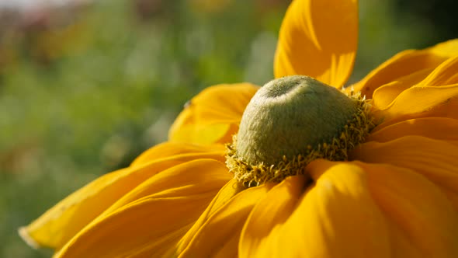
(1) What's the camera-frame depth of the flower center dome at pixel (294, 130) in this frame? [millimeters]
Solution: 126 mm
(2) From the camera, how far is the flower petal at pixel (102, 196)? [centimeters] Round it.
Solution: 14 cm
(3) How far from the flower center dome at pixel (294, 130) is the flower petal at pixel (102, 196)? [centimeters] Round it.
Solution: 4 cm
